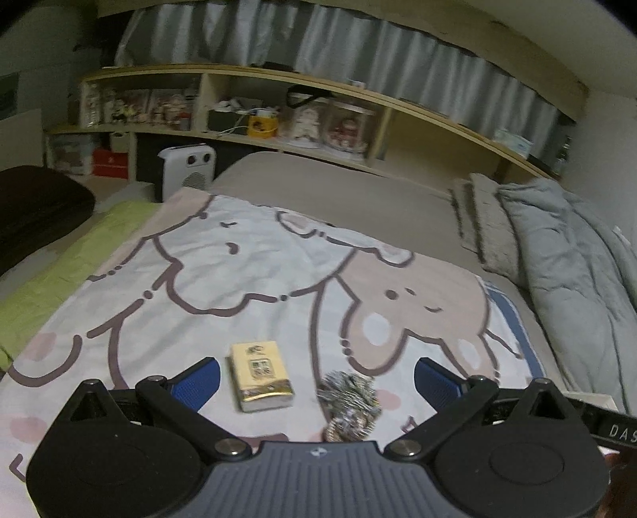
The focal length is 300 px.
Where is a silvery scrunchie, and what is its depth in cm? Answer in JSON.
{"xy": [350, 403], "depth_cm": 28.0}
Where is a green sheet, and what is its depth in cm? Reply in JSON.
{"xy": [68, 263], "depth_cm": 49.4}
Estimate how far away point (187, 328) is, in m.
0.327
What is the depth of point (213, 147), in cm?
103.2
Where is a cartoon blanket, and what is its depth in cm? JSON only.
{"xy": [247, 279], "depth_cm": 43.2}
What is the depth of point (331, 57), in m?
1.015
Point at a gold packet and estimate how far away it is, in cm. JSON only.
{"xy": [263, 375], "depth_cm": 28.9}
